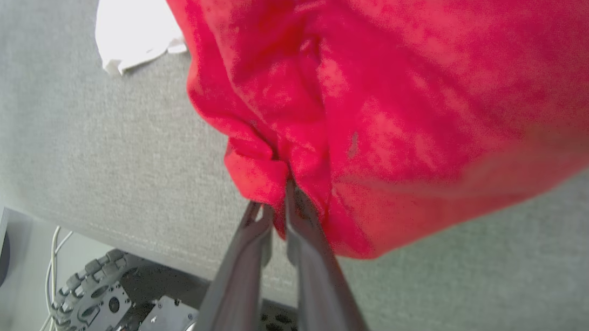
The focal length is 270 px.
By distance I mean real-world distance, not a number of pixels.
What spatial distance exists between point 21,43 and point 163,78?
0.562ft

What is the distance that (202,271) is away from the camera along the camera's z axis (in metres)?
0.148

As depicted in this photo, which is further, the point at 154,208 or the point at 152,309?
the point at 152,309

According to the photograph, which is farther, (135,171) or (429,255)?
(135,171)

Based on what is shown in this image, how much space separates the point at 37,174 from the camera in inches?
7.65

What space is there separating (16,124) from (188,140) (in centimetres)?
18.6

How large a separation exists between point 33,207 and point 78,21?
155mm

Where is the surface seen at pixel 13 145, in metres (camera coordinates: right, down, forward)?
(-0.242, -0.018, 0.203)

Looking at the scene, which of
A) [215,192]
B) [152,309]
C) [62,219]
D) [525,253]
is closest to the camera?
[525,253]

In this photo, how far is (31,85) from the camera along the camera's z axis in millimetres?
193

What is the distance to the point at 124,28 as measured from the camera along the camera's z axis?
156 millimetres

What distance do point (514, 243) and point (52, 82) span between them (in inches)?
11.61

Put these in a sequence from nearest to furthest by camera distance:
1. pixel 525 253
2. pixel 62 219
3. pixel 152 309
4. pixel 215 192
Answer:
pixel 525 253, pixel 215 192, pixel 62 219, pixel 152 309

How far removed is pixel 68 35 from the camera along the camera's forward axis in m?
0.178

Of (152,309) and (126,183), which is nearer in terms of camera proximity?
(126,183)

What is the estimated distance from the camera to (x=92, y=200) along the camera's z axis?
175 mm

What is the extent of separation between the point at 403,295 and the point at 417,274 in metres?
0.011

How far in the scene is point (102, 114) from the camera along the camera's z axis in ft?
0.546

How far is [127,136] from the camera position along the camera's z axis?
0.525 ft

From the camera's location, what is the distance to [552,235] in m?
0.102

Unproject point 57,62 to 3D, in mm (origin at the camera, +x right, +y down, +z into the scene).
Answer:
(-177, -78, 182)

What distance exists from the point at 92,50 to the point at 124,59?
0.037m

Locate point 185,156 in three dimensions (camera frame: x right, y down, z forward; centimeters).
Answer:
(-6.2, -0.6, 14.7)
